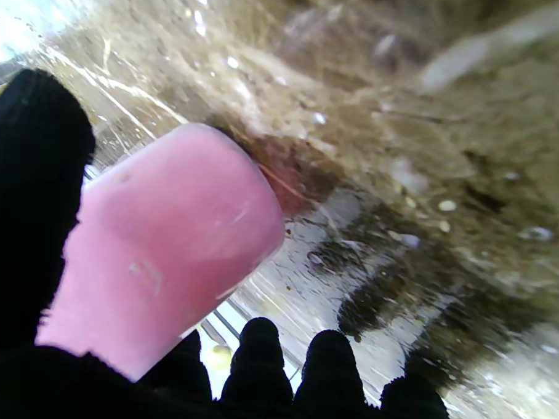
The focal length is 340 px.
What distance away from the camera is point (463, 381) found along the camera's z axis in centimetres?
12.1

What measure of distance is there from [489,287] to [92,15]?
0.152 metres

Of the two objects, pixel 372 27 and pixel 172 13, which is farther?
pixel 172 13

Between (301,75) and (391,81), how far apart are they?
20mm

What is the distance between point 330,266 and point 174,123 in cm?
8.6

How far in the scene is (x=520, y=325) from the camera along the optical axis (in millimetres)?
80

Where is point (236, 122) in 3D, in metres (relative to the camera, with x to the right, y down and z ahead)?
(-0.013, -0.026, 0.102)

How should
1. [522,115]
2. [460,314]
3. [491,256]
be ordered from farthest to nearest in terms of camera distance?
[460,314]
[491,256]
[522,115]

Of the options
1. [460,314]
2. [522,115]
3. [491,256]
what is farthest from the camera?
[460,314]

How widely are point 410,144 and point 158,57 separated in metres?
0.084

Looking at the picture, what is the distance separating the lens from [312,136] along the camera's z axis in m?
0.082

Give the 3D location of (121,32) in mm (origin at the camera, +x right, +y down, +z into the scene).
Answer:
(-55, -62, 112)

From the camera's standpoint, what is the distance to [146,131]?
6.85 inches

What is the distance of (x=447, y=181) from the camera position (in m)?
0.065

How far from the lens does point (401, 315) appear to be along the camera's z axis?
0.119m

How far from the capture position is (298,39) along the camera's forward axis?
6.4cm

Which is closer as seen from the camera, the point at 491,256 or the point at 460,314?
the point at 491,256

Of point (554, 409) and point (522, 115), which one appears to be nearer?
point (522, 115)

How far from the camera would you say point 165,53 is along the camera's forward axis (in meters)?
0.101

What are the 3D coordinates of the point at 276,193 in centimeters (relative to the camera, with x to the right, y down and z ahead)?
(-0.1, -0.6, 11.8)

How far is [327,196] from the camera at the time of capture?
9.7 centimetres

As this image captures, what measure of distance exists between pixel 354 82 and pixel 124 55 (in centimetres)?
10.2

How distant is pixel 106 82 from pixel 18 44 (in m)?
0.169
